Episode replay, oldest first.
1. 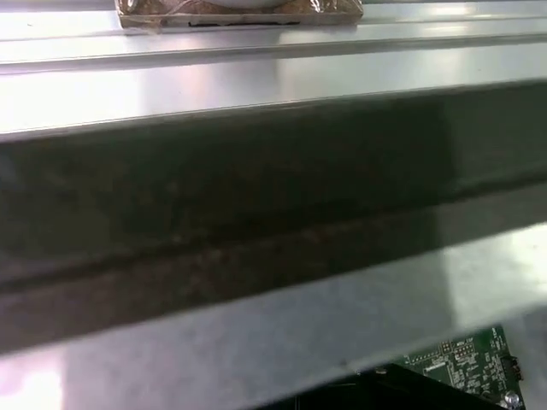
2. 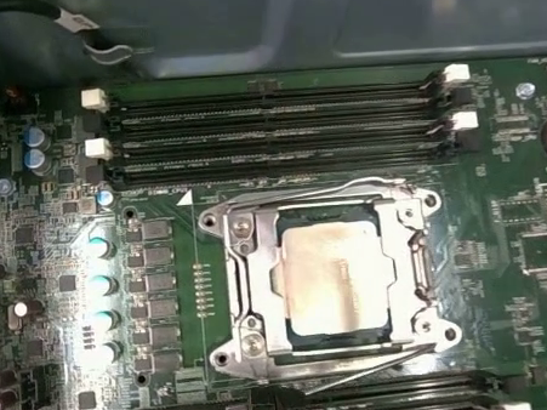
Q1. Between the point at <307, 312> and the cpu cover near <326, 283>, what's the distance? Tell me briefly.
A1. approx 0.5 inches

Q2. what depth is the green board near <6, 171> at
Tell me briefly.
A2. Close to 7.5 inches.

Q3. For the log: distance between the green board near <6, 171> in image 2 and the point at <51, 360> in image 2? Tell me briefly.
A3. 3.1 inches or so.

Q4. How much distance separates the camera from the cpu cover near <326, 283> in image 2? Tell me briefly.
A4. Maybe 7.5 inches.

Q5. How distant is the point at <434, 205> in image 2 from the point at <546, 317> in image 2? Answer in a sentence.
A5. I'd say 2.6 inches.

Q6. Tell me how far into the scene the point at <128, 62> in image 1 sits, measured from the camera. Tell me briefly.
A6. Roughly 7.8 inches.

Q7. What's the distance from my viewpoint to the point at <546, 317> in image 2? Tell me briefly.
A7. Depth: 8.1 inches.

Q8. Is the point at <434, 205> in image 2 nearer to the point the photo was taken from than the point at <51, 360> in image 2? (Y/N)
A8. N

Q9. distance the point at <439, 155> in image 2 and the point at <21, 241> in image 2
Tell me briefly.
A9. About 6.9 inches.

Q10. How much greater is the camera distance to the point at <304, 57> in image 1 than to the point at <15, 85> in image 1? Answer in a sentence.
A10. I'd say 1.7 inches.

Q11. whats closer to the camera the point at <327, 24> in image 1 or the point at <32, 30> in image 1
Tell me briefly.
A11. The point at <32, 30> in image 1, I think.

